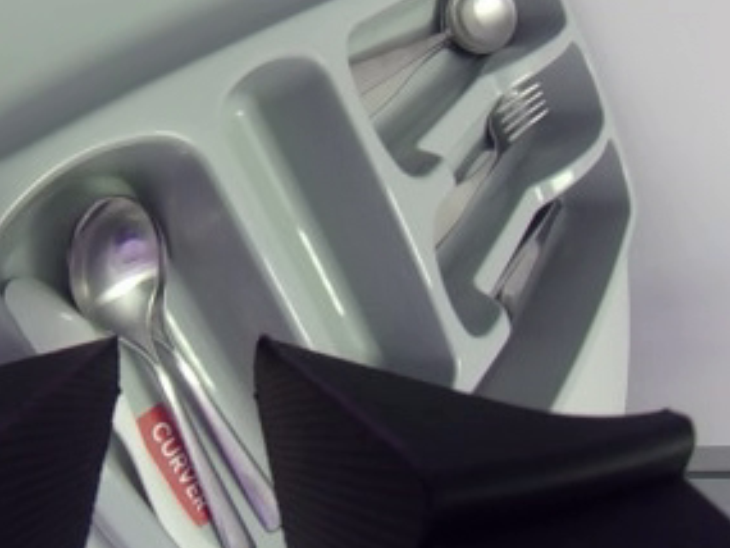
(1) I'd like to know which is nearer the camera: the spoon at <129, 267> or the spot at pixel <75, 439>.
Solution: spot at pixel <75, 439>
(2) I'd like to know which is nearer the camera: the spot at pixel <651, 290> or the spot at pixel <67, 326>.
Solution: spot at pixel <67, 326>
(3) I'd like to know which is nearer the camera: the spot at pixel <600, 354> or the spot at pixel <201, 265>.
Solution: spot at pixel <201, 265>
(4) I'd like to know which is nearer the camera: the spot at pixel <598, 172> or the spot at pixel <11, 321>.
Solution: spot at pixel <11, 321>
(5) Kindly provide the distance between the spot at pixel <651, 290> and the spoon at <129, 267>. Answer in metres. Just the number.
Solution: 0.683
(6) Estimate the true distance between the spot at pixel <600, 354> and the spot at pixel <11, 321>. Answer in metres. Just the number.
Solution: 0.463
